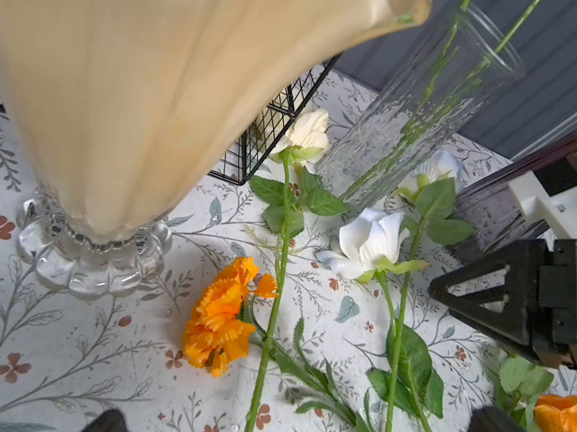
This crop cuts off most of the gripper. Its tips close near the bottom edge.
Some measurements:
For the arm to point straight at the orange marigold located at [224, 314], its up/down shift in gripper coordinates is 6.0 cm down.
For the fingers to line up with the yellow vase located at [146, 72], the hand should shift 3.9 cm to the left.
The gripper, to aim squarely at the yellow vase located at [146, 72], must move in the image up.
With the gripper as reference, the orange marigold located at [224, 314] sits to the left.
